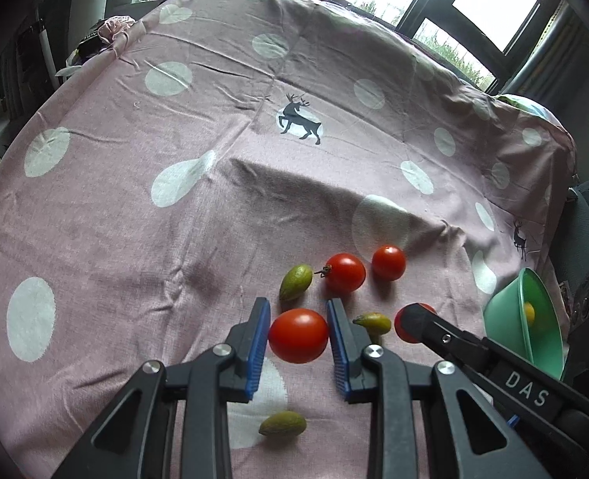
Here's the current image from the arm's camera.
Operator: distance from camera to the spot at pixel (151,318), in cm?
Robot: 10.7 cm.
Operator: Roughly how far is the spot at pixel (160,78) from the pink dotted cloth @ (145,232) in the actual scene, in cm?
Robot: 23.1 cm.
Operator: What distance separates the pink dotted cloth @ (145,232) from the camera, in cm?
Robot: 15.5 cm.
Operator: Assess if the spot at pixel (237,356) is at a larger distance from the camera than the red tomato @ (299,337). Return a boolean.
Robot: False
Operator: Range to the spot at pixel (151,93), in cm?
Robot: 21.9 cm.
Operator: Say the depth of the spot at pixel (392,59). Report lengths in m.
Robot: 0.362 m.
